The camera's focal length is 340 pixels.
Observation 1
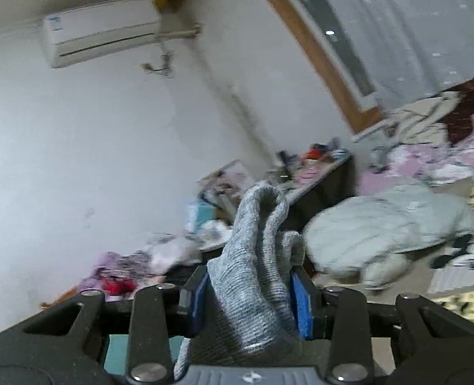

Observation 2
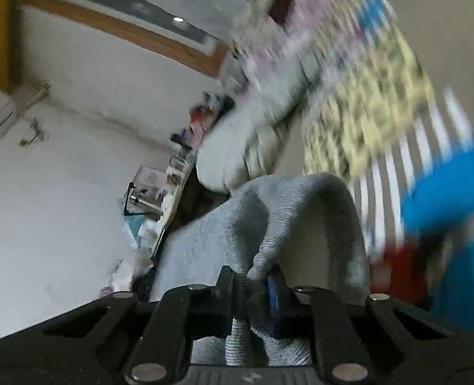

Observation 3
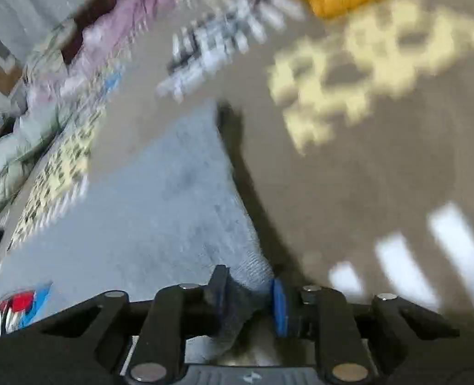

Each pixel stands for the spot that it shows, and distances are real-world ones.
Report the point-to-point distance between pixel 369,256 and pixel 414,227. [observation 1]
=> 14.6 cm or so.
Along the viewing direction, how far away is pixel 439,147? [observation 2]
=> The camera is 28.7 cm from pixel 439,147.
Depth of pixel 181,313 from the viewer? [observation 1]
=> I'd estimate 9.3 cm.
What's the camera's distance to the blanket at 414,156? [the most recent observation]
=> I'd say 13.4 cm.
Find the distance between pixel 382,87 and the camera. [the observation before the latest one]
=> Roughly 45.5 cm.
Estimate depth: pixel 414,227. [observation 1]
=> Its depth is about 80.5 cm.
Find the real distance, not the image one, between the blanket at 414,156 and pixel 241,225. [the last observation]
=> ~8.2 cm
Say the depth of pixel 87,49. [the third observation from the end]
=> About 184.1 cm.
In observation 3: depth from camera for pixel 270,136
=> Depth: 21.1 cm.
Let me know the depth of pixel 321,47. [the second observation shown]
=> The depth is 95.8 cm.
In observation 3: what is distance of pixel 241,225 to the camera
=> I'd estimate 15.0 cm.
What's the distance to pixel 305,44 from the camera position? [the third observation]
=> Somewhere near 25.7 cm.
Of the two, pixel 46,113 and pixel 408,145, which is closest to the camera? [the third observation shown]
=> Pixel 408,145, I think.
